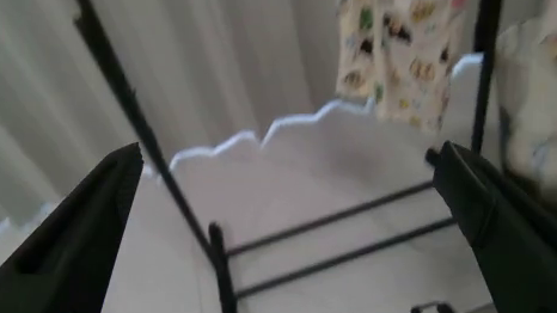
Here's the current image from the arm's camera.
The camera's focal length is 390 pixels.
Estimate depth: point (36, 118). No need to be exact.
123 cm
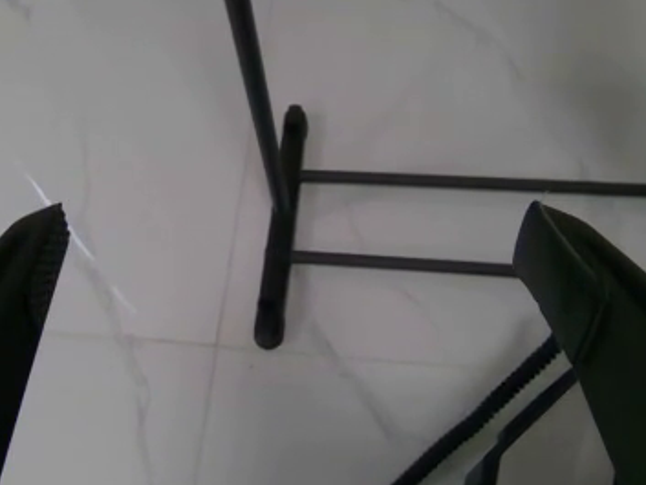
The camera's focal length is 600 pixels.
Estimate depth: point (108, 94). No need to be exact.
104 cm
